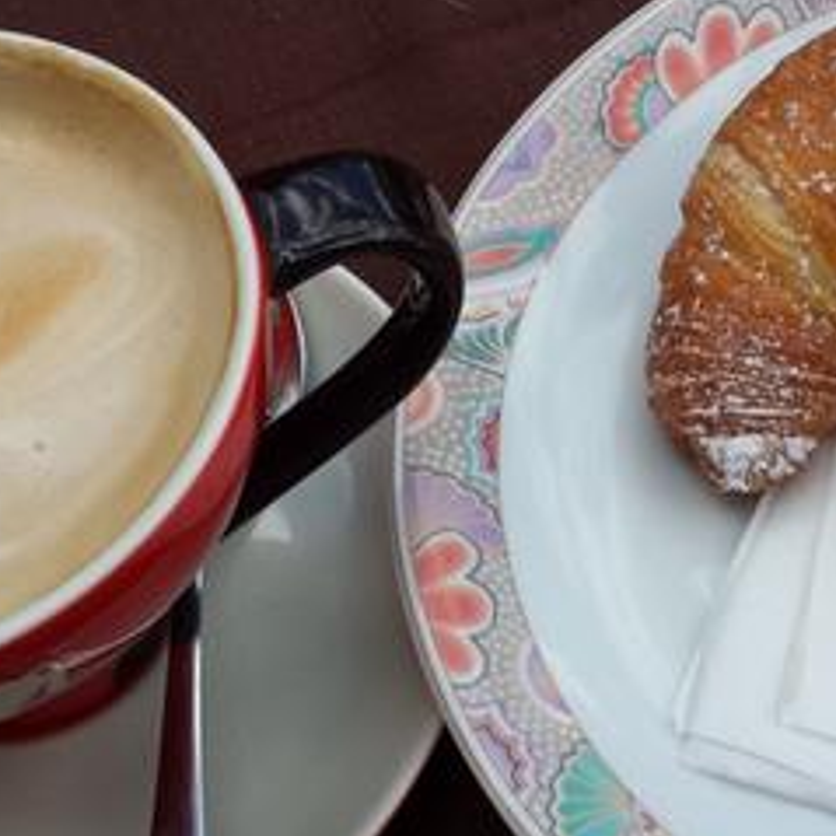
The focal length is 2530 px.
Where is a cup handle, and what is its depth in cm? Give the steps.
Pixel: (323, 239)
Edge pixels: (253, 515), (376, 155)
Apparent size = sqrt((376 - 253)^2 + (515 - 155)^2) = 380 px
Physical size ≈ 4.8 cm
Distance from the camera = focal length * physical size / apparent size = 2530 * 4.8 / 380 = 32.0 cm
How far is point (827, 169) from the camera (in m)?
0.362
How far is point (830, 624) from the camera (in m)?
0.349
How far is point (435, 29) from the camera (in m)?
0.439
